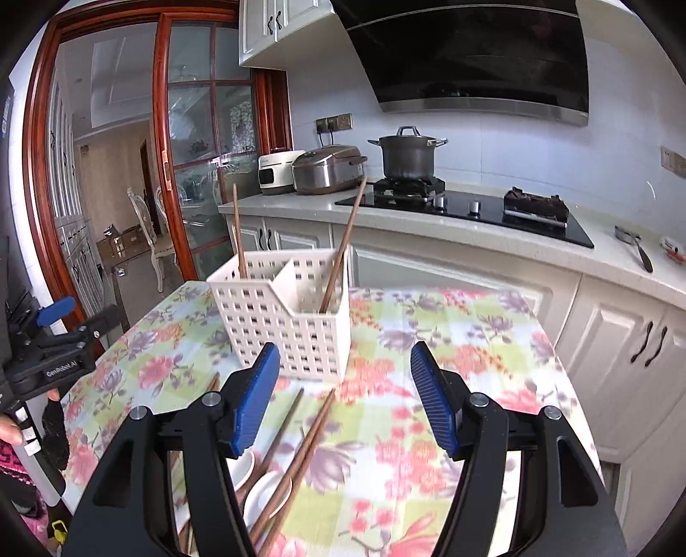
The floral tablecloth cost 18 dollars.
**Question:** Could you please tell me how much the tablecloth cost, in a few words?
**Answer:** 18 dollars

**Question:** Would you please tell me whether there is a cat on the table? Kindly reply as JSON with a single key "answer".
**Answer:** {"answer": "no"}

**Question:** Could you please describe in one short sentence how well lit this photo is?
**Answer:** The photo is brightly and fairly evenly lit.

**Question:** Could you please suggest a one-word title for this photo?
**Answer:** Kitchen

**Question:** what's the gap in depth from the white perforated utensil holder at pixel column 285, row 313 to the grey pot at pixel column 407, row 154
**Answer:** 0.523 meters

